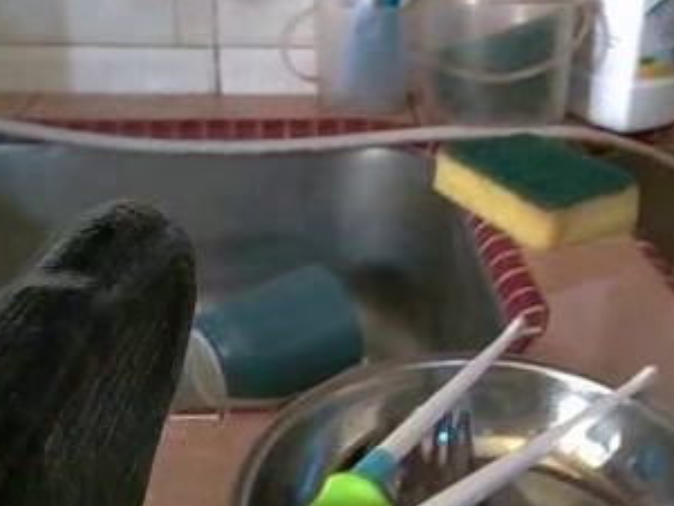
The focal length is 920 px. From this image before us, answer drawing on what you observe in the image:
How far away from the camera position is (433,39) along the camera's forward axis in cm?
56.8

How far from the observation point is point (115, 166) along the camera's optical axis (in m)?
0.607

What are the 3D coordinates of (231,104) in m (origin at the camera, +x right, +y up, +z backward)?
(-0.075, 0.108, -0.654)

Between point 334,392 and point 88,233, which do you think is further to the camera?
point 334,392

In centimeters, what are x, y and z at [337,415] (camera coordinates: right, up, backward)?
(0.0, -4.9, -28.2)

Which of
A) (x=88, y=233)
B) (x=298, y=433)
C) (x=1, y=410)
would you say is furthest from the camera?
(x=298, y=433)

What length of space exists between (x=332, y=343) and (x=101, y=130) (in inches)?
8.34

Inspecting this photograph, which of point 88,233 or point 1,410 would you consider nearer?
point 1,410

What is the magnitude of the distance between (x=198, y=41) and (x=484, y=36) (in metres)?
0.224

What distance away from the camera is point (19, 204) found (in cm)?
62.0

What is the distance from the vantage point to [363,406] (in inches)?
11.21

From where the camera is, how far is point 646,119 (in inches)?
23.33

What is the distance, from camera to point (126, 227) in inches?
3.67

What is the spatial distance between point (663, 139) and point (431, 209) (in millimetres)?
174

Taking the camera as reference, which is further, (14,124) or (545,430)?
(14,124)

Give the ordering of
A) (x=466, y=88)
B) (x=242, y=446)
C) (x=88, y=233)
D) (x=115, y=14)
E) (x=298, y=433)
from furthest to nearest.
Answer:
(x=115, y=14) > (x=466, y=88) > (x=242, y=446) > (x=298, y=433) > (x=88, y=233)

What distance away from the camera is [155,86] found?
674 millimetres

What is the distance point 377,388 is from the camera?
0.292m

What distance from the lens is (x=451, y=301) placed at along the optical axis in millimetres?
549

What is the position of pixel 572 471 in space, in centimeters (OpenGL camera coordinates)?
(7.2, -6.7, -27.8)

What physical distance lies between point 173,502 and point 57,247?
0.212 meters

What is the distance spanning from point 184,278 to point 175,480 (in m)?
0.208

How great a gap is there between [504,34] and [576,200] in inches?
5.79
